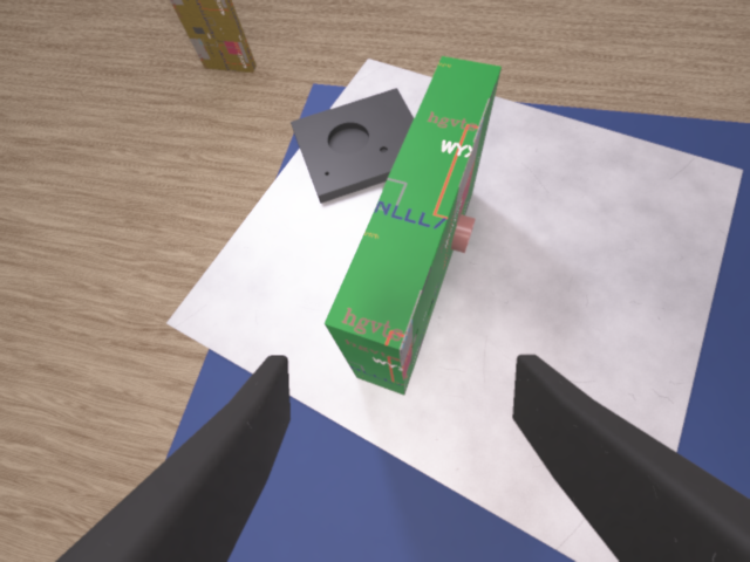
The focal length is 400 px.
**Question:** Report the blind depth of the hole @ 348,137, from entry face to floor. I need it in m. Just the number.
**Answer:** 0.009

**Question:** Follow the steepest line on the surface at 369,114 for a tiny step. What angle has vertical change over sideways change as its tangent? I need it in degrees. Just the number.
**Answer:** 0

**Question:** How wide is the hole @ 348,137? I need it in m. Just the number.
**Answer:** 0.046

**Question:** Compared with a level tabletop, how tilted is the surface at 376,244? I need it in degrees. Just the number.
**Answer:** 0

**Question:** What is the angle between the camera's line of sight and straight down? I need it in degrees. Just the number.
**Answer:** 25

